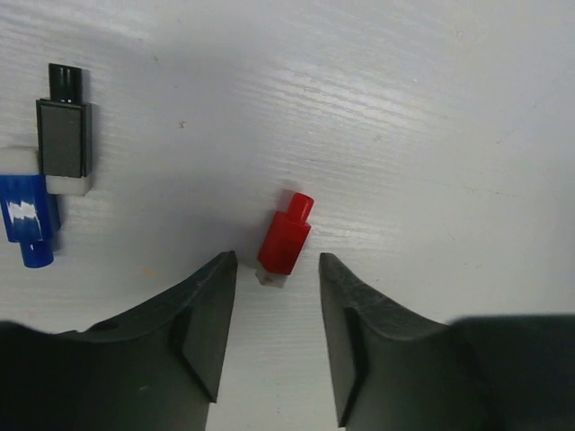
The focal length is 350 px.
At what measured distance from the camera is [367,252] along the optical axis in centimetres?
17.1

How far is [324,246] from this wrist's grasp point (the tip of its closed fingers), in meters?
0.03

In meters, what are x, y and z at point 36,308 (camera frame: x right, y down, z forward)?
(-0.098, 0.034, 0.134)

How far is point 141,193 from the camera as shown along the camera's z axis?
0.13 meters

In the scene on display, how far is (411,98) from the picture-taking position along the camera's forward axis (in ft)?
0.49

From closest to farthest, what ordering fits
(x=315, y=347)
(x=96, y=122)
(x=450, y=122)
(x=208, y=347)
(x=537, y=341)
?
(x=537, y=341)
(x=208, y=347)
(x=96, y=122)
(x=450, y=122)
(x=315, y=347)

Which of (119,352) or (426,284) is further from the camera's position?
(426,284)

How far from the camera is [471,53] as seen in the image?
150 mm

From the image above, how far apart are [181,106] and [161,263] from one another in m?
0.06

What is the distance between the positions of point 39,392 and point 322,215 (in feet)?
0.42

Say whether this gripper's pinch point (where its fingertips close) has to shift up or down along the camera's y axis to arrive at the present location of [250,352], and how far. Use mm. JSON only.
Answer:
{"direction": "down", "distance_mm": 48}

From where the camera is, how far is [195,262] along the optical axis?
0.481 ft

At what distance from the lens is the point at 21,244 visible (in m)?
0.12

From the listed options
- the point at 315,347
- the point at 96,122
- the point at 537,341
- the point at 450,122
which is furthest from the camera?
the point at 315,347

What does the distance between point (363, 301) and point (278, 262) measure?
0.06 metres

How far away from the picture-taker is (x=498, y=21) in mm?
148

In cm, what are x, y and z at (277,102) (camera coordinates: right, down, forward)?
(-0.5, -4.5, 13.3)

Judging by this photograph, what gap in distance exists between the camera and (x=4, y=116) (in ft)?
0.36

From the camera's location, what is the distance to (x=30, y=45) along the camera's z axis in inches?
4.16

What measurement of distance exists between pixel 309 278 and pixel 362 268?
0.03 meters

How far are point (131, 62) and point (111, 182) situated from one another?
42 millimetres

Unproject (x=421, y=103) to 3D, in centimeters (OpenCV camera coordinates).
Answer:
(5.7, -5.1, 15.1)

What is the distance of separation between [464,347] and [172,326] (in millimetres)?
59

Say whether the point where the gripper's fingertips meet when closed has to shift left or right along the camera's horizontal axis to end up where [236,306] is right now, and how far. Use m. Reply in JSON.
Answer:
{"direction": "left", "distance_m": 0.018}

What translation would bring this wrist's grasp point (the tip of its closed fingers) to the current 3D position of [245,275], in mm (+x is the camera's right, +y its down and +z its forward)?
(-14, 8, 6)

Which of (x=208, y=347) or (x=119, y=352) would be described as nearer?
(x=119, y=352)

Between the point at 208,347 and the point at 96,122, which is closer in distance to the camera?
the point at 208,347
